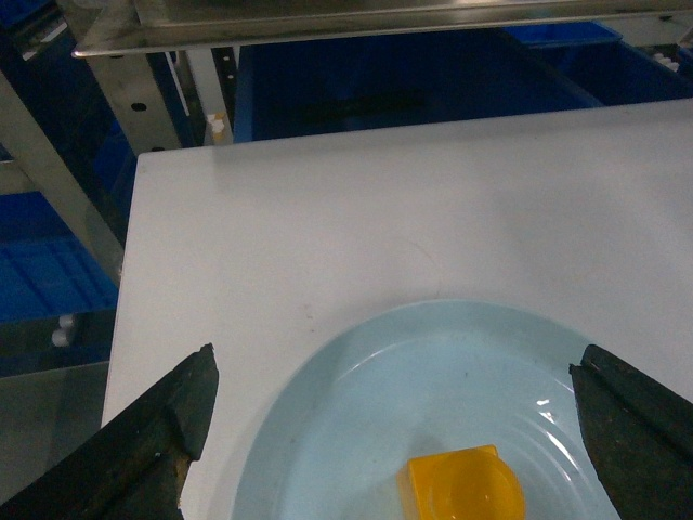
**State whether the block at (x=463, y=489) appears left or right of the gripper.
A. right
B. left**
A

